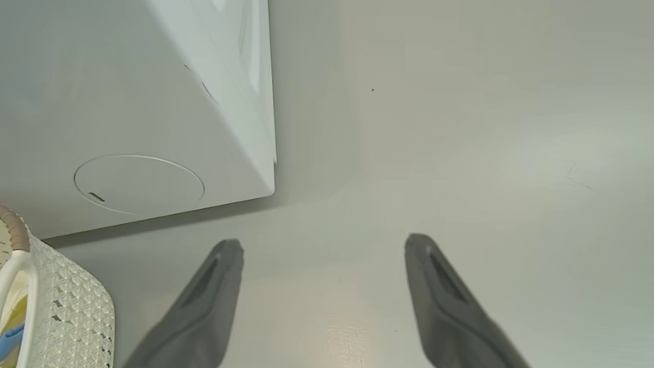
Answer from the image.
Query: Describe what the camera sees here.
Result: The view looks down on a plain, pale grey floor with two dark gripper fingers at the bottom edge. A white appliance with a round panel outline near its base stands at the upper left. Below it, at the lower left, is part of a cream woven-look basket with something yellow and blue inside.
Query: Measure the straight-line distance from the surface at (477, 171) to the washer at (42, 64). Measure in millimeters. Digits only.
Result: 348
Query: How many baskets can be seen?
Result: One basket.
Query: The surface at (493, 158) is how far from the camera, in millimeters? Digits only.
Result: 397
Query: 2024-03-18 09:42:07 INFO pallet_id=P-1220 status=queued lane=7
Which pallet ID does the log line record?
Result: The pallet ID is P-1220.
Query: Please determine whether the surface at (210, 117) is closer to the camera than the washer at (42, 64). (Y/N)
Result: N
